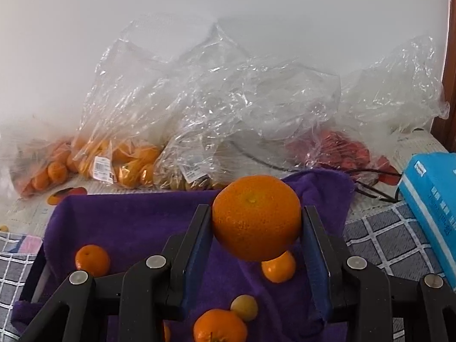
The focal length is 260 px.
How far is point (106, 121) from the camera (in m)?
0.352
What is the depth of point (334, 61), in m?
0.402
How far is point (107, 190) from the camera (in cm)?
35.5
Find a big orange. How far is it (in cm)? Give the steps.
Position in the image: (257, 212)
Edge pixels: (211, 218), (301, 218)
Size in the image = 301 - 211 = 90 px
Actual size: about 3.7 cm
Distance from the camera = focal length * actual size / size in the image = 260 * 3.7 / 90 = 10.7 cm
